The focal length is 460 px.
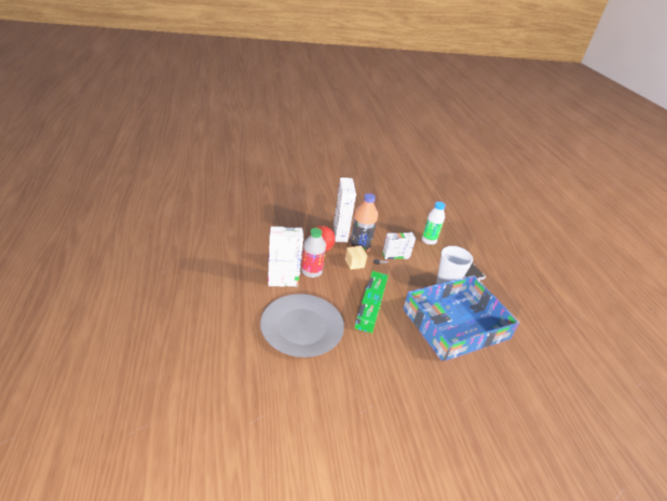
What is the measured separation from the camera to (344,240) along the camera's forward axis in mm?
1444

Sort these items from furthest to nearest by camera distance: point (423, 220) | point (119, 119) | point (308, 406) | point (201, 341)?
point (119, 119)
point (423, 220)
point (201, 341)
point (308, 406)

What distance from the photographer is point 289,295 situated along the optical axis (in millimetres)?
1211

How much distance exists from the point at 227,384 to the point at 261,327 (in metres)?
0.169

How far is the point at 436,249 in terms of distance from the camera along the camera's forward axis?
4.828ft

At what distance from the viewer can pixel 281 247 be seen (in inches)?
46.09

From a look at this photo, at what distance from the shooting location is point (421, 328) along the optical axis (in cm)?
117.6

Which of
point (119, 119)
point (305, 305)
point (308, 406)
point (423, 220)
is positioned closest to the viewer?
point (308, 406)

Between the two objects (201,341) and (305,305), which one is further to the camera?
(305,305)

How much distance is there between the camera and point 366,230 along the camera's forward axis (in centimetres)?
135.4

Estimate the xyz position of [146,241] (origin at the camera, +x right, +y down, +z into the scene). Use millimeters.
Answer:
(-550, -27, 1335)

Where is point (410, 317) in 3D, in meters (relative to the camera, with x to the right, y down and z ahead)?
(0.206, 0.180, 1.215)

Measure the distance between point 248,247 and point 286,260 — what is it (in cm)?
21.6

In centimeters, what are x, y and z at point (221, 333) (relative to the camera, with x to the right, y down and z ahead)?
(-27.1, 20.0, 110.3)

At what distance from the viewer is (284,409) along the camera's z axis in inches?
37.90

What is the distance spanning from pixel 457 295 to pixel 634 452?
21.00 inches

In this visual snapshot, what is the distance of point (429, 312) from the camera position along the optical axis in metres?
1.239

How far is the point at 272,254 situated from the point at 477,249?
70.6cm

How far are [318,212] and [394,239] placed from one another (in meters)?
0.324

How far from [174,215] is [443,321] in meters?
0.885

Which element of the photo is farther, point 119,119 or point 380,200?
point 119,119

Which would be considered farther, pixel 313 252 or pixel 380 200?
pixel 380 200

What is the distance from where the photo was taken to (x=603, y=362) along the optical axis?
1.178 m
